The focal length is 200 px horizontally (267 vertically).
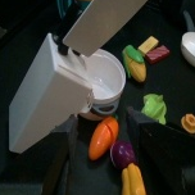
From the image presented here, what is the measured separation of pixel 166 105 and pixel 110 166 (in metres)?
0.18

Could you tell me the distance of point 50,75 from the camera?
0.27 meters

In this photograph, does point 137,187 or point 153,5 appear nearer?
point 137,187

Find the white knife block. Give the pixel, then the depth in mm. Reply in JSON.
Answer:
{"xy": [51, 94], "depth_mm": 283}

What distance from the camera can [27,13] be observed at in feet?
1.89

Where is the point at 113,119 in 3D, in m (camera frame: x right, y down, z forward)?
(0.030, 0.032, 0.383)

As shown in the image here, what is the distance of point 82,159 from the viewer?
360 millimetres

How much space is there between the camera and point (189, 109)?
46.7 centimetres

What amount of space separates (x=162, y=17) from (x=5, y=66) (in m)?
0.53

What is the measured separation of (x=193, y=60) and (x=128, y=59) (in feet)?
0.65

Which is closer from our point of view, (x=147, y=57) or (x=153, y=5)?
(x=147, y=57)

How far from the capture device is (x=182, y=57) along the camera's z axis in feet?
1.91

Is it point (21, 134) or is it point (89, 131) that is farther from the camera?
point (89, 131)

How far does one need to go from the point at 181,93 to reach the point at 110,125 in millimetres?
224

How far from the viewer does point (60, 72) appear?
10.56 inches

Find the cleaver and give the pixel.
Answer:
(112, 10)

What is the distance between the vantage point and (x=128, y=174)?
0.32 metres

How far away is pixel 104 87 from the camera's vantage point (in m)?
0.45

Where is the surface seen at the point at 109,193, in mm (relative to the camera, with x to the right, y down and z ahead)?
(20, 118, 333)
